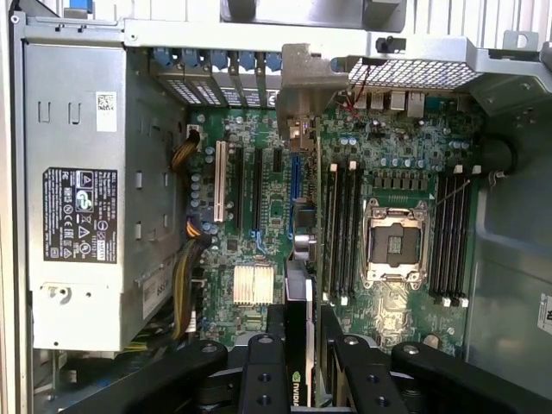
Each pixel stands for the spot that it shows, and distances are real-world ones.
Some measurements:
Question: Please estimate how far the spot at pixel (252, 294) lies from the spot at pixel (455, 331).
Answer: Measured point to point, the spot at pixel (252, 294) and the spot at pixel (455, 331) are 0.240 meters apart.

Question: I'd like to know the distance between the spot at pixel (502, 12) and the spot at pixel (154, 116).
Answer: Going straight from the spot at pixel (502, 12) to the spot at pixel (154, 116) covers 0.399 meters.

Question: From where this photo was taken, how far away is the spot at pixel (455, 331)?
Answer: Along the camera's viewing axis, the spot at pixel (455, 331) is 0.392 meters out.

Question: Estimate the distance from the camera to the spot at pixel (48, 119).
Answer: Seen from the camera, the spot at pixel (48, 119) lies at a depth of 0.224 meters.

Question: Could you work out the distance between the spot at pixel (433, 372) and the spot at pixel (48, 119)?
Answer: The distance from the spot at pixel (433, 372) to the spot at pixel (48, 119) is 0.257 meters.

